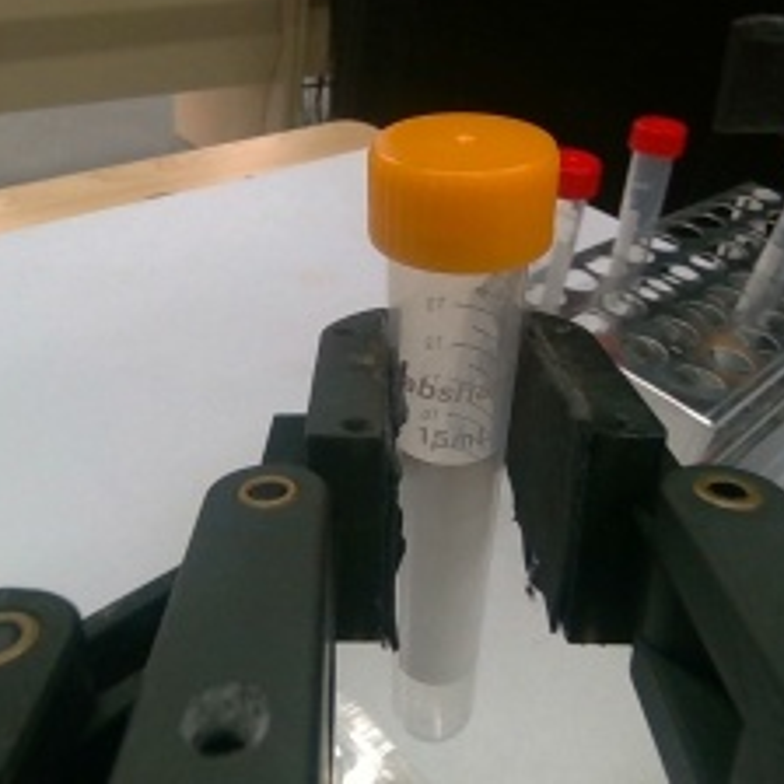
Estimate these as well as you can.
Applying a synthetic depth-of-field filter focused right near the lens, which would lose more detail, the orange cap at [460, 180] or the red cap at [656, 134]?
the red cap
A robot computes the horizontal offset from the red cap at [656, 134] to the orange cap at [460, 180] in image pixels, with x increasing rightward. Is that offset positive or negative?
negative
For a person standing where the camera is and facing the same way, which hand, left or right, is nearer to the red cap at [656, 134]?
right
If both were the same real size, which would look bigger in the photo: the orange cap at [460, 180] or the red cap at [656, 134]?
the orange cap
